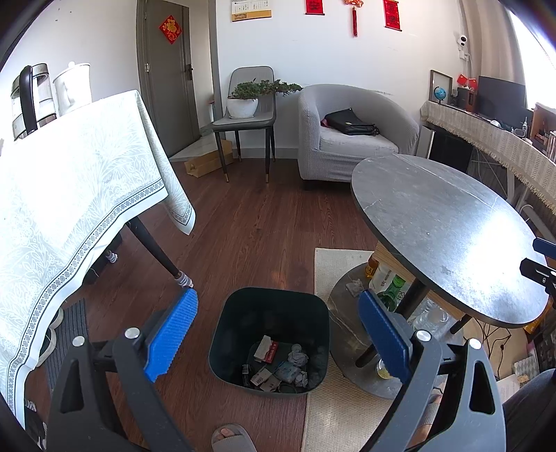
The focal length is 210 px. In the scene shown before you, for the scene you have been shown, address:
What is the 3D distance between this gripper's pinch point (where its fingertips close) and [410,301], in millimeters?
226

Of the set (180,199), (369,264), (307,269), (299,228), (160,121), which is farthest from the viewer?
(160,121)

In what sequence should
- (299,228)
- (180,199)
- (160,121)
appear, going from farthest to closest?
(160,121)
(299,228)
(180,199)

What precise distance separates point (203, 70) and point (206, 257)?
8.280 feet

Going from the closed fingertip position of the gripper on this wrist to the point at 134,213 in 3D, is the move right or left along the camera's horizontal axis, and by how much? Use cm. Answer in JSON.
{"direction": "left", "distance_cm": 32.7}

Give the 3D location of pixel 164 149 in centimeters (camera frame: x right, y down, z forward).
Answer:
(-123.8, -90.4, 202.4)

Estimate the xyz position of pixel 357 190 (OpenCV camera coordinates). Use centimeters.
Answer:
(12.4, -6.1, 30.5)

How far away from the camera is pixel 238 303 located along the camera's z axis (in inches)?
18.31

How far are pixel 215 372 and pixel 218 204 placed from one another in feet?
3.446

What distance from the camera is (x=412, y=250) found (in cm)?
20.5

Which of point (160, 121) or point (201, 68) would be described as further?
point (201, 68)

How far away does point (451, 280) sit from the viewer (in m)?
0.166

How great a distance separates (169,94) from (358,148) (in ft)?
6.910

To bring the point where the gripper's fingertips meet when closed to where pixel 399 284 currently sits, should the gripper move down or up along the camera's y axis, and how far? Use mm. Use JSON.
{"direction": "down", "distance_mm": 80}

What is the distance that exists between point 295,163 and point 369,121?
696 millimetres

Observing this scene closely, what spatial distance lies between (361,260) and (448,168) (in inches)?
21.72

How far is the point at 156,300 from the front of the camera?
2.418 ft

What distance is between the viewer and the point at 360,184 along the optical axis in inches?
12.67

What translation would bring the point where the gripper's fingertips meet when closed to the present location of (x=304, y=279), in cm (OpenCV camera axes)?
(11.0, 15.5, 68.8)

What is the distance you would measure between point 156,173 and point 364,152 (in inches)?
40.80

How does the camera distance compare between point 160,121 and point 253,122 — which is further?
point 160,121

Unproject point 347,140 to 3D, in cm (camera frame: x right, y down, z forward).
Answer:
(39.3, -49.4, 105.5)

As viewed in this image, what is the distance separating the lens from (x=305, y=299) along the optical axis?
1.480 ft

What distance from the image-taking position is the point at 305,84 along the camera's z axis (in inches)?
53.68

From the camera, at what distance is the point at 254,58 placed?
1267 mm

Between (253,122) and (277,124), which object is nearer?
(253,122)

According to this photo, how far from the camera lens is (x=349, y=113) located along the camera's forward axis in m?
1.299
